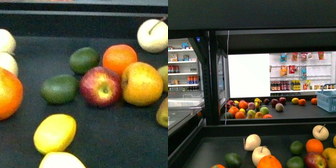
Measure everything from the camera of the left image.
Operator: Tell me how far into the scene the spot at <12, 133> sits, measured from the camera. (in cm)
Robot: Around 58.3 cm.
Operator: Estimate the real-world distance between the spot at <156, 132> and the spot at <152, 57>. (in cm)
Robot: Around 31.0 cm, point to point.
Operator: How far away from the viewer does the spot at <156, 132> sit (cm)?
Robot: Estimated at 58.6 cm.
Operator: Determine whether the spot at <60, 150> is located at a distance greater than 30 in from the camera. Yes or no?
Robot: No.
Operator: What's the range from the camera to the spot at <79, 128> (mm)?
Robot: The camera is 592 mm from the spot at <79, 128>.
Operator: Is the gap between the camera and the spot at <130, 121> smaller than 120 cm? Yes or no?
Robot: Yes.
